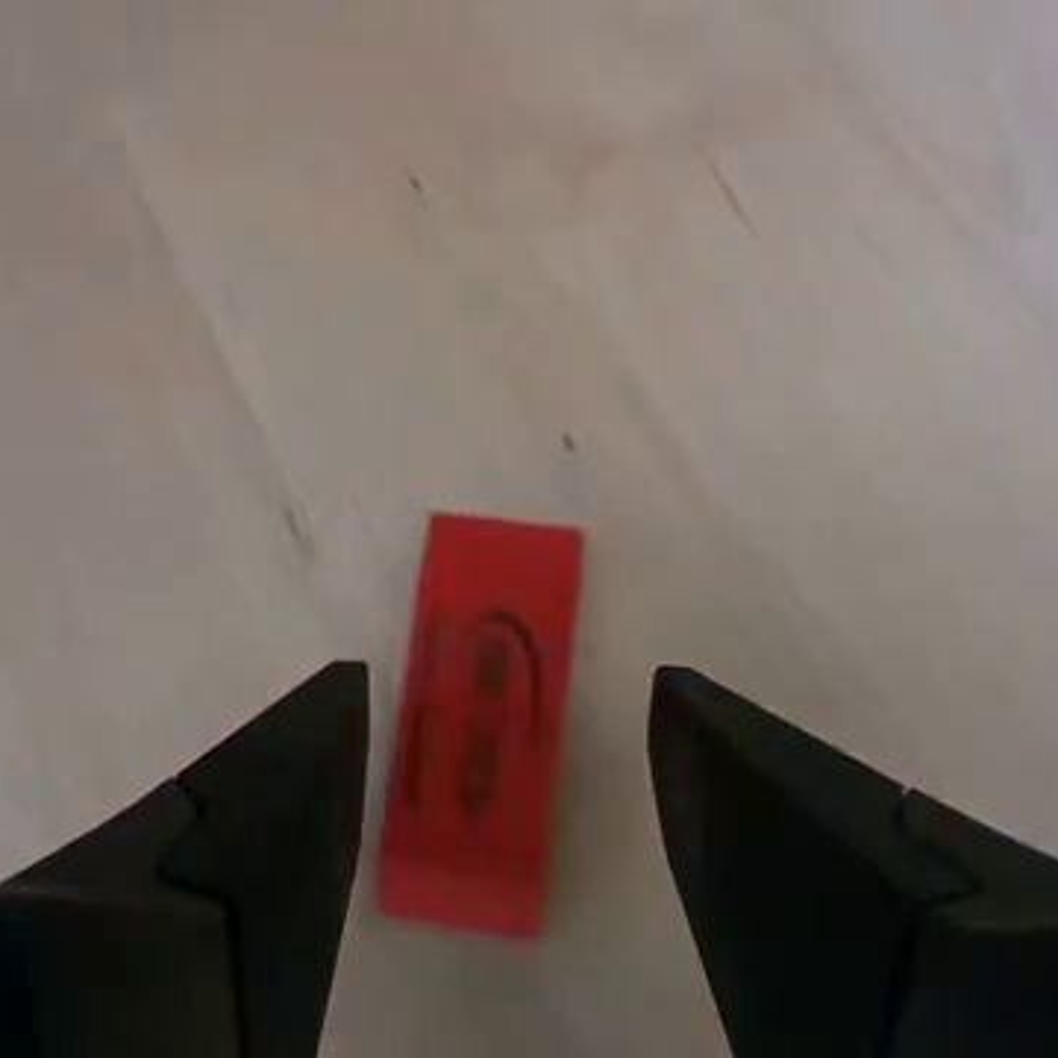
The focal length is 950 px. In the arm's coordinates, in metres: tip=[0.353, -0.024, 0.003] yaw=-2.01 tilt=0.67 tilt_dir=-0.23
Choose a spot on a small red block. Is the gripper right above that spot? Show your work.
Small red block: at (486, 674)
Spot straight below the gripper: (510, 711)
Gap right in the picture: about -0.002 m
Gap up in the picture: about 0.005 m
Picture right, in the arm's axes = (cos(yaw), sin(yaw)) = (cos(-2.01), sin(-2.01)) = (-0.425, -0.905)
Picture up, in the arm's axes = (-sin(yaw), cos(yaw)) = (0.905, -0.425)
Move = gap right * picture right + gap up * picture up = -0.002 * (-0.425, -0.905) + 0.005 * (0.905, -0.425) = (0.005, 0.000) m
Target = tip + move = (0.353, -0.024) + (0.005, 0.000) = (0.358, -0.024) m
Length of the move = sqrt(0.005^2 + 0.000^2) = 0.005 m
Lined up (within 0.02 m)? 0.005 < 0.02, so yes
